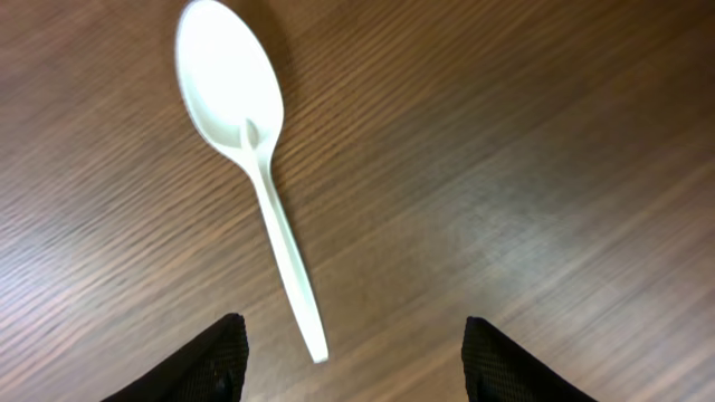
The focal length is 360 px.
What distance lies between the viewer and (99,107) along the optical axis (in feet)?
0.491

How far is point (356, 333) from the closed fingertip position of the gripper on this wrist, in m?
0.100

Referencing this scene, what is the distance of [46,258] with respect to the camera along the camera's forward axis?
15.8 centimetres

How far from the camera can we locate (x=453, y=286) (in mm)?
191

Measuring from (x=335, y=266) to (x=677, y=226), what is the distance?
19.6 cm

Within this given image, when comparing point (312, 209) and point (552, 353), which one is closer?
point (312, 209)

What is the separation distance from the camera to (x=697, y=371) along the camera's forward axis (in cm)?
22.9

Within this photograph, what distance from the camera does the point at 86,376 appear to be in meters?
0.171

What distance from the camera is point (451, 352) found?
199mm

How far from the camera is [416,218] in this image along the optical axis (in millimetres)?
180

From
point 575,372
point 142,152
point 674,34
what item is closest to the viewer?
point 142,152

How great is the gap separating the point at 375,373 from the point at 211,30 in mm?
180

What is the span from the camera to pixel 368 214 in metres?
0.176

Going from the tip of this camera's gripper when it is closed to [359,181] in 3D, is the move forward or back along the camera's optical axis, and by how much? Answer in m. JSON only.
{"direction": "forward", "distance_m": 0.078}

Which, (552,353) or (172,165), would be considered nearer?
(172,165)

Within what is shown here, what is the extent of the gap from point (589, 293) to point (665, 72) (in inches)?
4.86

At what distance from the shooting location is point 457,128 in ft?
0.572

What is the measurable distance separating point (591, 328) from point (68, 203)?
27.8cm

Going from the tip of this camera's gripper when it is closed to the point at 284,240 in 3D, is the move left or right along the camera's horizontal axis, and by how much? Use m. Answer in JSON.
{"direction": "left", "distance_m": 0.032}

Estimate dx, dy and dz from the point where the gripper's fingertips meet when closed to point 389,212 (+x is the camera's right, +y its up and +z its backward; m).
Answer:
(0.017, 0.028, -0.083)

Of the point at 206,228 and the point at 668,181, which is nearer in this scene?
the point at 206,228

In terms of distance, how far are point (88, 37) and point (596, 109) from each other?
234 millimetres

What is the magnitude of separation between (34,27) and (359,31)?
0.129m

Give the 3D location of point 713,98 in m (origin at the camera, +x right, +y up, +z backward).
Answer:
(0.191, 0.054, -0.191)

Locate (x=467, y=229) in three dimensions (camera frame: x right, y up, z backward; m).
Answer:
(0.058, -0.015, -0.186)

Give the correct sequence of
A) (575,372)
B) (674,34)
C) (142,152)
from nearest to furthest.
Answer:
(142,152) → (674,34) → (575,372)

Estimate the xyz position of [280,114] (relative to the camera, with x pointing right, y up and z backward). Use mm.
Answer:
(-31, 36, -152)
